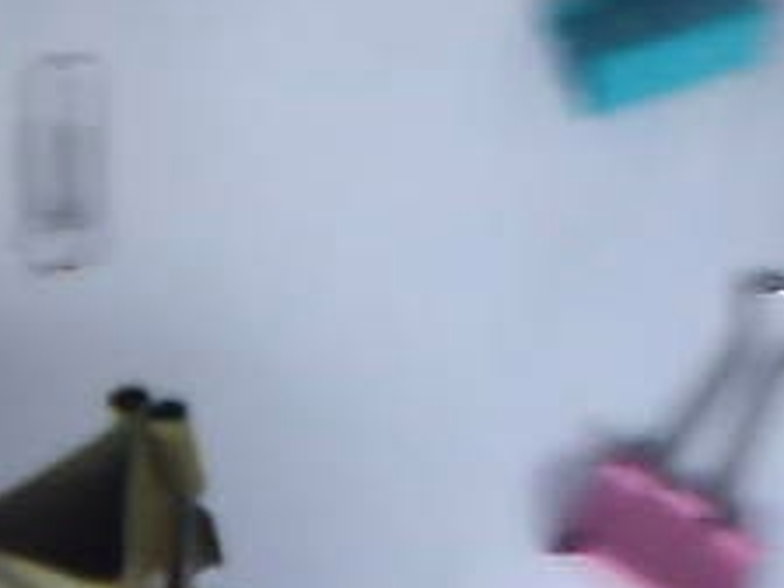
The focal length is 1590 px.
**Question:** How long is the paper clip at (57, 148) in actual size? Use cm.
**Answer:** 2.8

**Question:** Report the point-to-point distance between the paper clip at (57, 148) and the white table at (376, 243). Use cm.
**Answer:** 4.4

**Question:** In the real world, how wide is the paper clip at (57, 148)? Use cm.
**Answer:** 1.2

